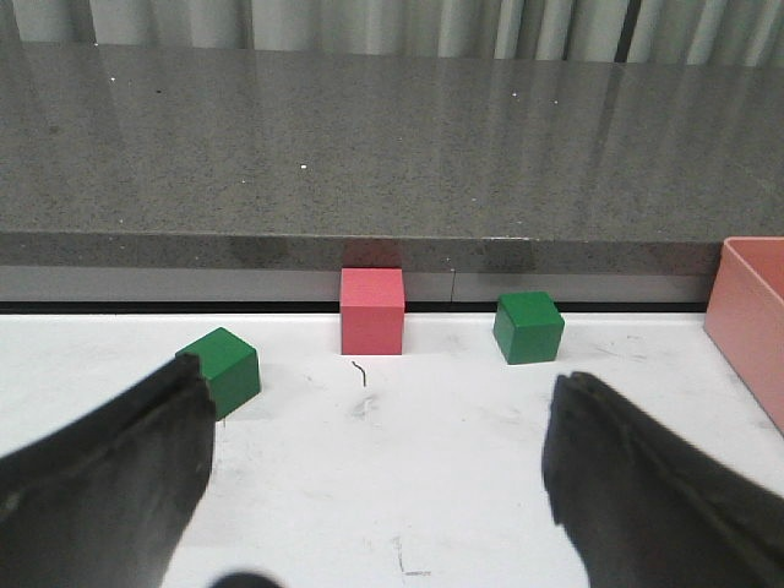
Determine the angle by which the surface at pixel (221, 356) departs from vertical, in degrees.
89
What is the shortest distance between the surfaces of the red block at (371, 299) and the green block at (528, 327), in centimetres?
9.2
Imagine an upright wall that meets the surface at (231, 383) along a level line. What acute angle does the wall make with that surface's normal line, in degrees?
88
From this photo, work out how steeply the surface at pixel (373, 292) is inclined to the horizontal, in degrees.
1
